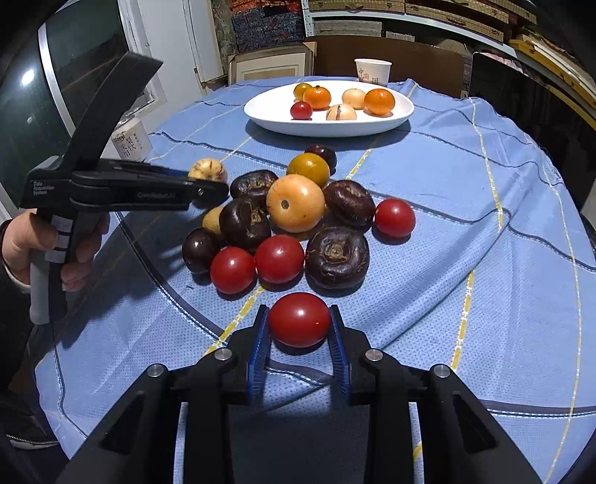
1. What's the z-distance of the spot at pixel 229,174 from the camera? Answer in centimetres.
~24.0 cm.
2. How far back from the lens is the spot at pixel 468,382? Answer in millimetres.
~94 mm.
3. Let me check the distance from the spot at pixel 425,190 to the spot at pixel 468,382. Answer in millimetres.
~172 mm.
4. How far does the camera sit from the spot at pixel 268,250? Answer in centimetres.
~13.9 cm.
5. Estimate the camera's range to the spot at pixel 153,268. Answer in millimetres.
~174 mm.
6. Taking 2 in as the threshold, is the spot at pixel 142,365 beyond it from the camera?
Yes.
